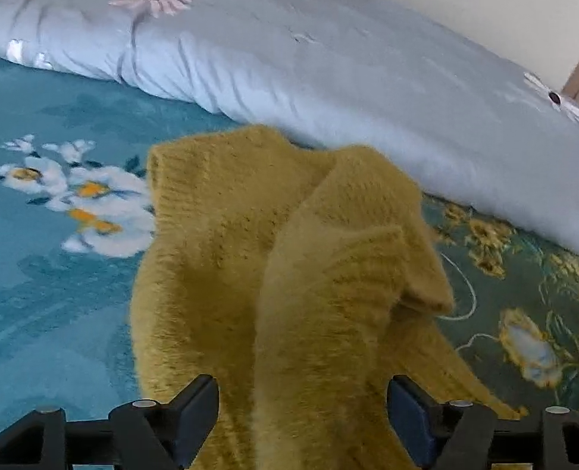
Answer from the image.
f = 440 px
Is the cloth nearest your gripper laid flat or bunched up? It is bunched up and creased rather than laid flat.
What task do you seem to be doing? I seem to be handling a piece of cloth on a flower-patterned surface, perhaps to pick it up or fold it.
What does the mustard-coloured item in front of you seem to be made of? It seems to be made of soft, fuzzy fabric, like a towel.
Please report the distance between the lens and the spot at x=362, y=55. Answer in a sentence. In camera coordinates, the spot at x=362, y=55 has a depth of 62.7 centimetres.
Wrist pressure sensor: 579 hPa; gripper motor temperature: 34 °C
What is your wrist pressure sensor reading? 579 hPa
